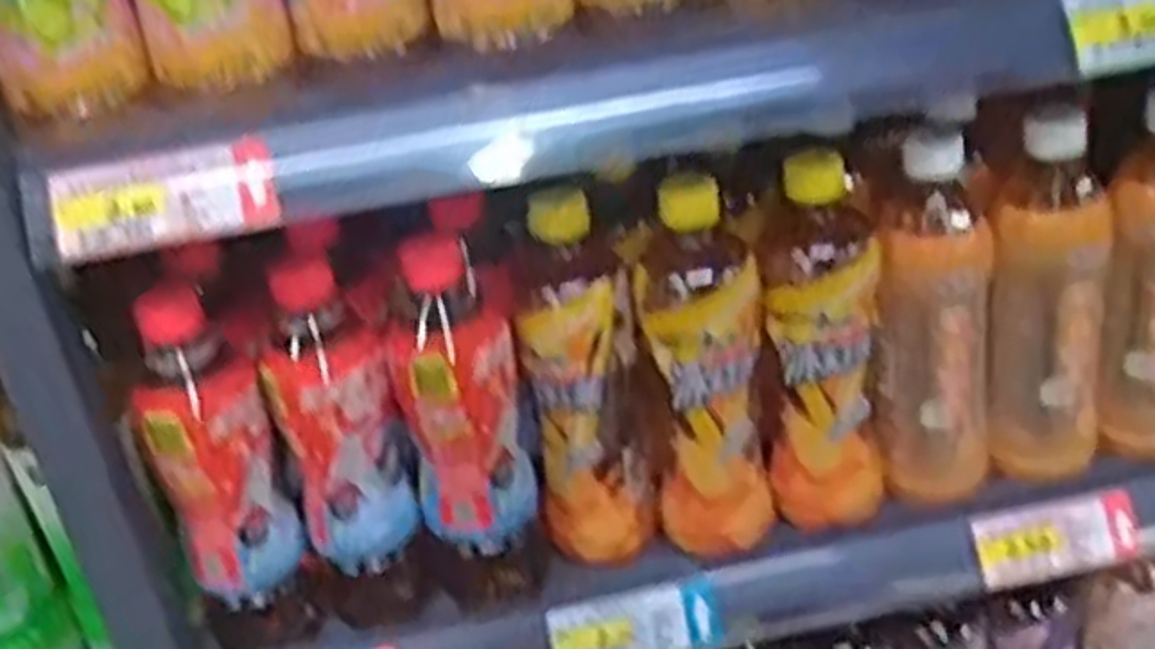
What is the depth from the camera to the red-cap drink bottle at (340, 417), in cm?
66.5
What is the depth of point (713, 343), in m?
0.64
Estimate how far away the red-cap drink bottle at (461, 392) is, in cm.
64.9
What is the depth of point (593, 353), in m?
0.65
